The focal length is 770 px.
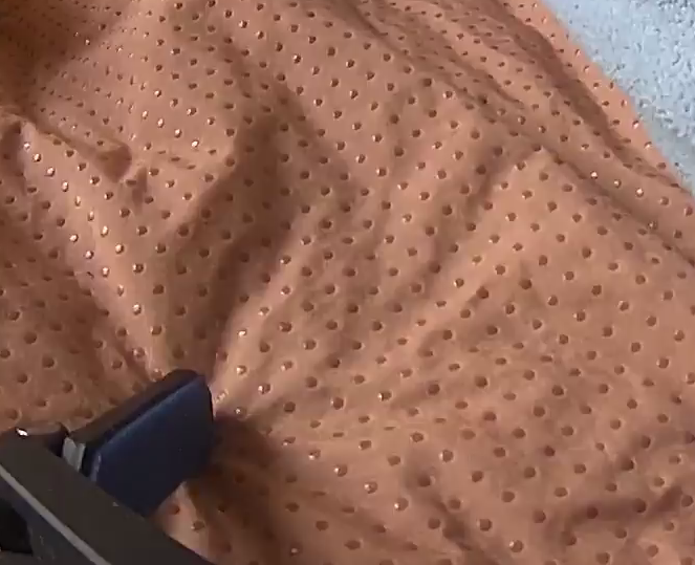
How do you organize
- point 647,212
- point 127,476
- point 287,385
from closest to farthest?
point 127,476
point 287,385
point 647,212

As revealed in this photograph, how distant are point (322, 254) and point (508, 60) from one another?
3.14 inches

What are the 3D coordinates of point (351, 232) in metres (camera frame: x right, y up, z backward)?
(0.001, 0.009, -0.143)

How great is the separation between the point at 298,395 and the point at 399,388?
0.053 feet

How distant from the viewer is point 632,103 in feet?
0.566

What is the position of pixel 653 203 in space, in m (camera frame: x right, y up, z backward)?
(0.061, 0.015, -0.148)

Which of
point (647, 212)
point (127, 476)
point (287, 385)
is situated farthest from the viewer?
point (647, 212)

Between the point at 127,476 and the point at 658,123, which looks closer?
the point at 127,476

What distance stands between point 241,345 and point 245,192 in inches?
1.23

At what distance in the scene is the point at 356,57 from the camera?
0.171 metres

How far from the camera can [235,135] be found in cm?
15.2

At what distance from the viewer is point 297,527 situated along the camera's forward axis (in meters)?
0.109

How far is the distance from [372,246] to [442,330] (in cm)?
2.1

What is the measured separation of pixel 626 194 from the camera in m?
0.150

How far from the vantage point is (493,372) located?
0.126m

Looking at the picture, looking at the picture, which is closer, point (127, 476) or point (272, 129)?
point (127, 476)

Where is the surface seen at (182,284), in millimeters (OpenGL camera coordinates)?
(-28, -1, -131)

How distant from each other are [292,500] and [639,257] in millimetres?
77

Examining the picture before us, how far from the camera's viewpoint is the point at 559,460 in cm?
11.4

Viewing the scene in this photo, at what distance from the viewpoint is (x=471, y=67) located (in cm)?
18.2

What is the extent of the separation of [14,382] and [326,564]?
0.183ft

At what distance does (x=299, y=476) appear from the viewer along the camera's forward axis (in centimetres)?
11.5
